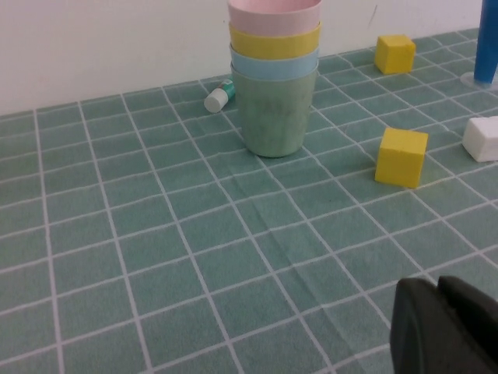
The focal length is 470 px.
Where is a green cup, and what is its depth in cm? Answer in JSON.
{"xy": [274, 108], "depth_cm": 41.1}
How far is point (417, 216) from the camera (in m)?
0.38
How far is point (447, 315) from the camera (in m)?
0.09
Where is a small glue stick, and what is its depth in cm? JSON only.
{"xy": [223, 93], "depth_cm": 53.8}
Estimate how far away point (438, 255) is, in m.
0.35
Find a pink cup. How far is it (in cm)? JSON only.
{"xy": [270, 19], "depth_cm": 36.0}
